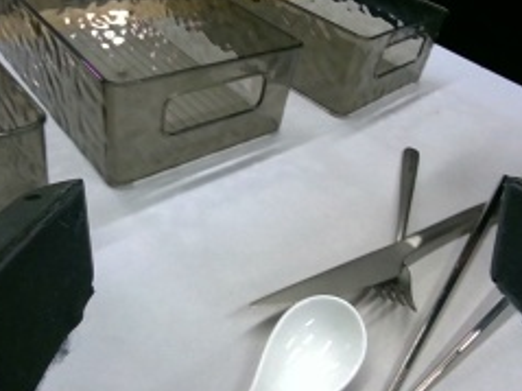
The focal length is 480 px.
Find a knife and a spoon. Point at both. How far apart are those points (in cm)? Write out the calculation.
Knife: pixel (372, 265), depth ≈ 28.6 cm
Spoon: pixel (306, 357), depth ≈ 23.3 cm
Offset across the image ≈ 5.7 cm
Depth offset = 28.6 - 23.3 = 5.3 cm
Distance = sqrt(offset across the image^2 + depth offset^2) = sqrt(5.7^2 + 5.3^2) = 7.8 cm
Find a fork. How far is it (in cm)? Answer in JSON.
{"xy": [405, 221], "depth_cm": 32.3}
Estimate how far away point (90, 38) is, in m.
0.457
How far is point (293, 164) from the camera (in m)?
0.356
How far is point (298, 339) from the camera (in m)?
0.239
